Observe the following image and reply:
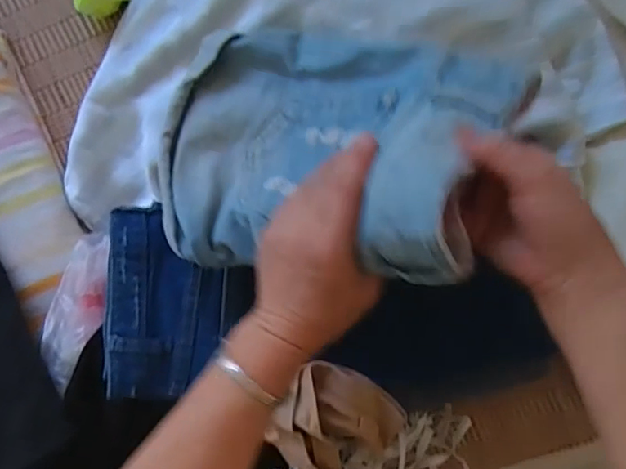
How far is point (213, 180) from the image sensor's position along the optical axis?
0.419 meters

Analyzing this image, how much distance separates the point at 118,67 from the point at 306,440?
39.1cm

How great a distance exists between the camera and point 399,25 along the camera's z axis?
436 mm

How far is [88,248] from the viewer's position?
481 millimetres

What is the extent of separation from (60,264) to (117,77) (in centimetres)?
19.2

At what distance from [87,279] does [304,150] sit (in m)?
0.240

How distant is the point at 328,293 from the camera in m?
0.311

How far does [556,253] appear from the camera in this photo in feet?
0.933

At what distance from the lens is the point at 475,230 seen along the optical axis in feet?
1.083

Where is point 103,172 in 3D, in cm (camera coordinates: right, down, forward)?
(-21.1, -6.2, 51.5)

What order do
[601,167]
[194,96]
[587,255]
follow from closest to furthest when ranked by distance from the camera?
[587,255]
[194,96]
[601,167]

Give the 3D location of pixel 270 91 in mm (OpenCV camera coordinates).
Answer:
(-35, -119, 426)

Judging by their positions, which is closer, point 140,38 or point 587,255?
point 587,255

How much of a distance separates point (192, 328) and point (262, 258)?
14.9 cm

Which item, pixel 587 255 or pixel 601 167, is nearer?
pixel 587 255

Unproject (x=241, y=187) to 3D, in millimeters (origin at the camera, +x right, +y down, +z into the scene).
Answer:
(-58, -38, 414)

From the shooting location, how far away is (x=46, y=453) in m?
0.412

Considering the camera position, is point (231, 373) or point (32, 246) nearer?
point (231, 373)

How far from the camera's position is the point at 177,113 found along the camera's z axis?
1.394 feet

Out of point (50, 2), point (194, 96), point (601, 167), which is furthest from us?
point (50, 2)

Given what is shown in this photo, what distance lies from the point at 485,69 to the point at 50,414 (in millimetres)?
428

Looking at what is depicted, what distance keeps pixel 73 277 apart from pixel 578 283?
0.414 m

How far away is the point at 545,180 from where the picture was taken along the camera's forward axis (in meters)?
0.279
